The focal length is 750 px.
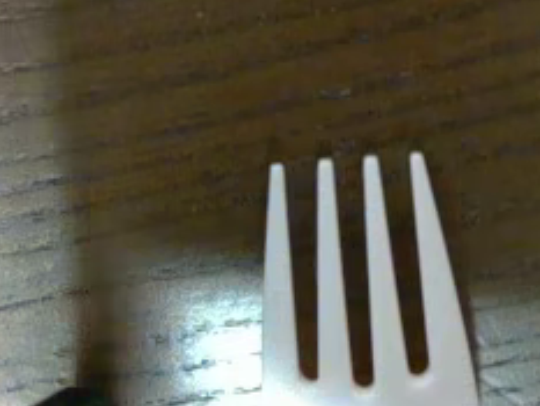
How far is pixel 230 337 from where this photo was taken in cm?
9.5

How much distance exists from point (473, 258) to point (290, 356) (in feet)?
0.079

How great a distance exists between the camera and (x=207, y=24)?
0.081 m

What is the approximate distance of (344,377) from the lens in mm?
87

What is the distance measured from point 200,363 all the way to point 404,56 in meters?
0.046

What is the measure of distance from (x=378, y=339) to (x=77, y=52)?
46 millimetres

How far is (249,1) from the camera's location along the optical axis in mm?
79

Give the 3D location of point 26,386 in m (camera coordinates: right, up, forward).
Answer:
(-0.030, -0.023, 0.102)

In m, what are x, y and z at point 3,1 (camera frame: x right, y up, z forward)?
(-0.028, 0.021, 0.084)

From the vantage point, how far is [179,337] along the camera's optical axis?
96 millimetres

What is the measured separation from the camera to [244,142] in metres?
0.085

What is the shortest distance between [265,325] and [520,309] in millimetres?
30

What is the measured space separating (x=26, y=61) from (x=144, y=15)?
0.014 meters

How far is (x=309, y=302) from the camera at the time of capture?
0.089m

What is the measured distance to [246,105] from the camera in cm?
8.4

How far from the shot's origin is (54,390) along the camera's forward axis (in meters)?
0.101

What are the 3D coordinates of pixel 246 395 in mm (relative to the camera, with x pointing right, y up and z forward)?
(-2, -24, 97)
